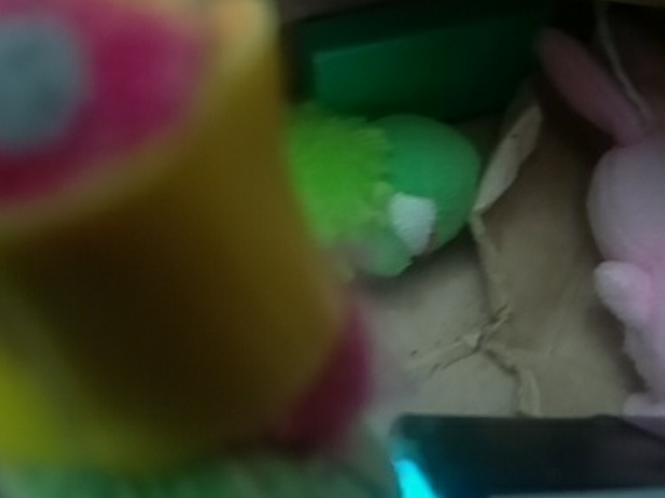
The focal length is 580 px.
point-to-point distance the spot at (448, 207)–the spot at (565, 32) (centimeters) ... 4.8
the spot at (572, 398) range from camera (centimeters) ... 15.7
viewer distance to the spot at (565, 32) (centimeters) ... 14.0
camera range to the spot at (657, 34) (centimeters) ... 14.5
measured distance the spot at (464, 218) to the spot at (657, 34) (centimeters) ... 6.3
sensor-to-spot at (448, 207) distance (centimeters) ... 14.7
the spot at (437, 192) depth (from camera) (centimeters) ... 14.4
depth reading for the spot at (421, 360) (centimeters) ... 15.8
